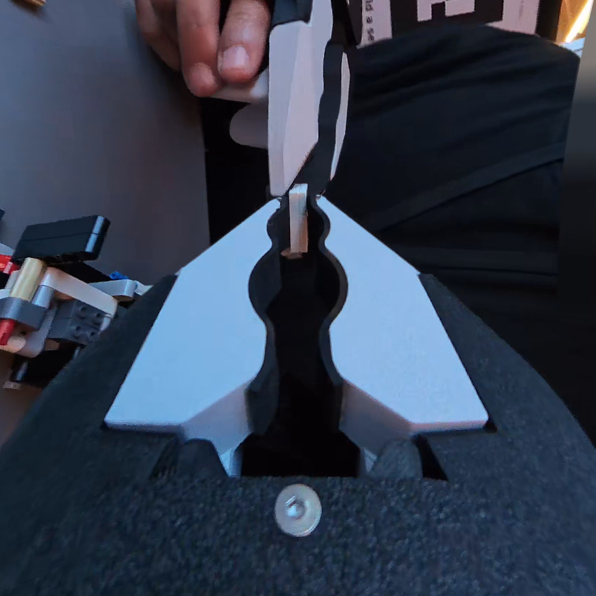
I want the one farther from the camera, the surface at [474, 407] or the surface at [213, 15].
the surface at [213, 15]

dist the surface at [474, 407] to the surface at [222, 429]? Answer in centimetres. Spell it out.
four centimetres

Answer this for the image: the surface at [415, 35] closer to the camera than the surface at [54, 339]? Return a boolean.
false

